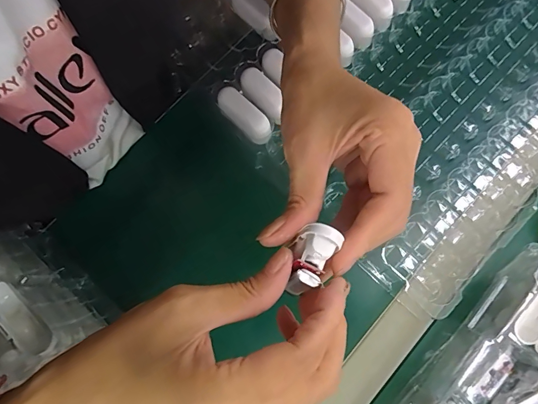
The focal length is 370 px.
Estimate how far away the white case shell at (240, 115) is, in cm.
36.9
